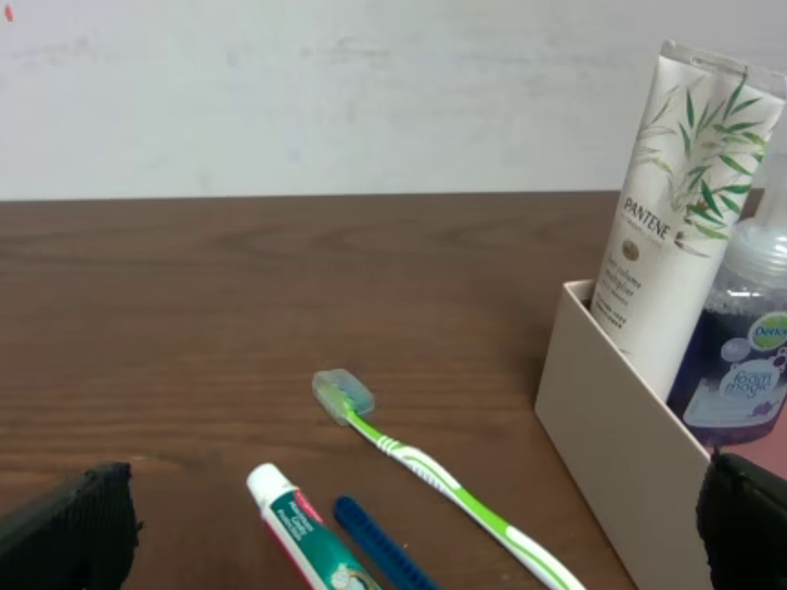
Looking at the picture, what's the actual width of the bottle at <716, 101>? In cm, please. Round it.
5
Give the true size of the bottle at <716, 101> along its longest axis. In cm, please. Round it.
13
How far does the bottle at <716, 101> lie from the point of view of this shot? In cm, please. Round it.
23
